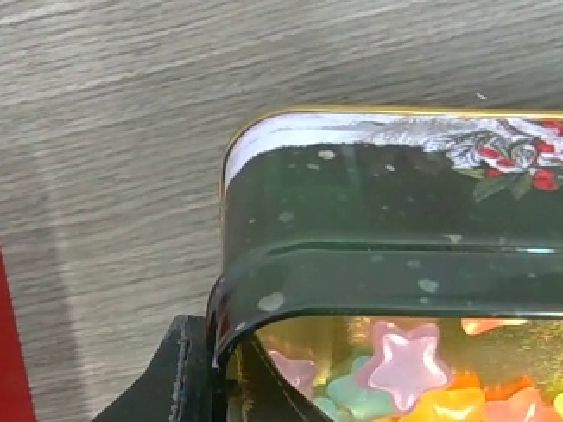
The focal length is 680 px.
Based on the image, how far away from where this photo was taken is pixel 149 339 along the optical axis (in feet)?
0.698

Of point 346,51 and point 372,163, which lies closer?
point 372,163

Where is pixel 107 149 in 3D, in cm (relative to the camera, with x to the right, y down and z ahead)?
(-5.3, -1.9, 20.5)

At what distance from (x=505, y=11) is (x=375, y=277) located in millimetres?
122

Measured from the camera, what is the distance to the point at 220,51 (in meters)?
0.202

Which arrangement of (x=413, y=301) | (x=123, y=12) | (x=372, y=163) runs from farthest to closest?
(x=123, y=12)
(x=372, y=163)
(x=413, y=301)

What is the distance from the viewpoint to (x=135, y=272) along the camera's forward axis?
210 millimetres

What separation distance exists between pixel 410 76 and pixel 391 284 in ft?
0.352

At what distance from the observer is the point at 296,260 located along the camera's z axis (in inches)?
4.61

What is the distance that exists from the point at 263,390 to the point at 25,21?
0.488 feet

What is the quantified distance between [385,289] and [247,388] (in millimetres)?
28

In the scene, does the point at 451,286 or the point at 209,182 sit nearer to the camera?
the point at 451,286

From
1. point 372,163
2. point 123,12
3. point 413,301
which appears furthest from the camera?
point 123,12

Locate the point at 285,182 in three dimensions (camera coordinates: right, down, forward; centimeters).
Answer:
(0.1, -0.6, 14.1)

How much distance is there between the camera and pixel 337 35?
0.202 meters

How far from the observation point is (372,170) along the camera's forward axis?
14.4cm

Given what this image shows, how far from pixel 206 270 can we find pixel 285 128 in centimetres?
6.9

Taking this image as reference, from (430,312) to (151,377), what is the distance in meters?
0.045

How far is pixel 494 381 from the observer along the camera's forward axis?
0.175 metres

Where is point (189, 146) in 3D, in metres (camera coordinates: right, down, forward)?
(-0.028, -0.019, 0.205)

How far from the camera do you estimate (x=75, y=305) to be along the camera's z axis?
21.1 cm

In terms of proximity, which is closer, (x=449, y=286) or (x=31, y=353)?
(x=449, y=286)

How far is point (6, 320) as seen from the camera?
0.667ft
